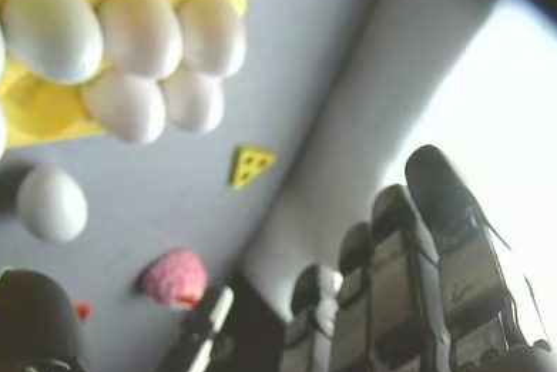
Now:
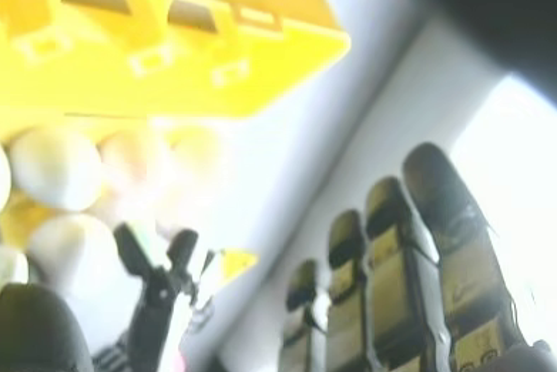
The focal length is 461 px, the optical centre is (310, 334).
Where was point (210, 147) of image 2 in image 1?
[218, 10]
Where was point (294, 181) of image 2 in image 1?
[312, 62]
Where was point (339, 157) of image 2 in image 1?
[362, 32]
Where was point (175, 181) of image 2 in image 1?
[183, 53]
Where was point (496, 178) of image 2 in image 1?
[540, 46]
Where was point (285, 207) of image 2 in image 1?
[303, 94]
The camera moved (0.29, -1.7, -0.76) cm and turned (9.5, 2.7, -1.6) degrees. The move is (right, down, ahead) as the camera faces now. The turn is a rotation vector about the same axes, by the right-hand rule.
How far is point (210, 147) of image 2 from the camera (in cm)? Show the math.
In image 1: (218, 10)
Lens distortion: small
Corrected for the turn = (218, 10) rotated by (-9.5, -2.7, 1.6) degrees = (212, 108)
Disparity in y = 108 - 147 = -39 px
Pixels from centre = 108 - 334 = -226 px
Depth = (focal length · move down - pixels from centre · move ahead) / disparity = (461 · (-1.7) - (-226) · (-0.76)) / (-39) = (-783.7 - 171.76) / (-39) = -955.46 / (-39) = 24.5 cm
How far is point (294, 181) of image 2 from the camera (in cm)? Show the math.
In image 1: (312, 62)
Lens distortion: small
Corrected for the turn = (312, 62) rotated by (-9.5, -2.7, 1.6) degrees = (297, 156)
Disparity in y = 156 - 181 = -25 px
Pixels from centre = 156 - 334 = -178 px
Depth = (focal length · move down - pixels from centre · move ahead) / disparity = (461 · (-1.7) - (-178) · (-0.76)) / (-25) = (-783.7 - 135.28) / (-25) = -918.98 / (-25) = 36.8 cm
